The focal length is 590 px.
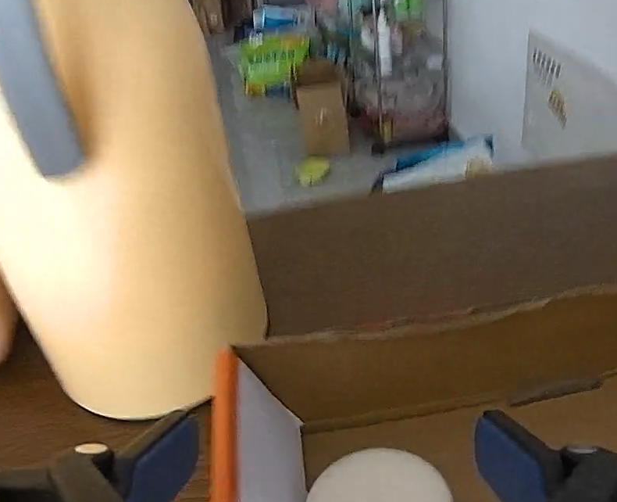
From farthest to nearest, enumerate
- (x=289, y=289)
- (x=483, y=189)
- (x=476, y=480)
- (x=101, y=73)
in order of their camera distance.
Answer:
(x=483, y=189) > (x=289, y=289) > (x=476, y=480) > (x=101, y=73)

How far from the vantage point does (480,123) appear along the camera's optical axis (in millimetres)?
1752

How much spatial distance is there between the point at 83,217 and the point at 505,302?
10.03 inches

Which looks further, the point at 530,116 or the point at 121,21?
the point at 530,116

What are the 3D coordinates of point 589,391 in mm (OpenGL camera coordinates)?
(152, -76, -285)

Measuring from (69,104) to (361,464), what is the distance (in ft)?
0.615

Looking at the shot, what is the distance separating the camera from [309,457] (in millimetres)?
280

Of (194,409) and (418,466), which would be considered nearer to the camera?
(418,466)

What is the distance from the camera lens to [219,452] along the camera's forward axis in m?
0.210

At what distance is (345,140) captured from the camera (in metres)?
2.042

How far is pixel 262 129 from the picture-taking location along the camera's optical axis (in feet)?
7.882

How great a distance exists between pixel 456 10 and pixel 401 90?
35.3cm

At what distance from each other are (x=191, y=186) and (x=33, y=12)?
0.383ft

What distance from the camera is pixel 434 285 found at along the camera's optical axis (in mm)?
375

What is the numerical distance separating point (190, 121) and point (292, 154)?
1951mm

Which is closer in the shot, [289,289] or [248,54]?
[289,289]

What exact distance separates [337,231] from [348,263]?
38 millimetres

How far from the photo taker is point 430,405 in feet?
0.953

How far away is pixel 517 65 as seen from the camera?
1429mm

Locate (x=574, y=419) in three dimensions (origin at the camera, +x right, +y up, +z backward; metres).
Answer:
(0.139, -0.088, -0.274)

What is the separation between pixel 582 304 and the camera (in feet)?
0.856

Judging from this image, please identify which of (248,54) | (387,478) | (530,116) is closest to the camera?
(387,478)

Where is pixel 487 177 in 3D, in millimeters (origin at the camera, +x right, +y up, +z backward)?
(148, 62, -468)
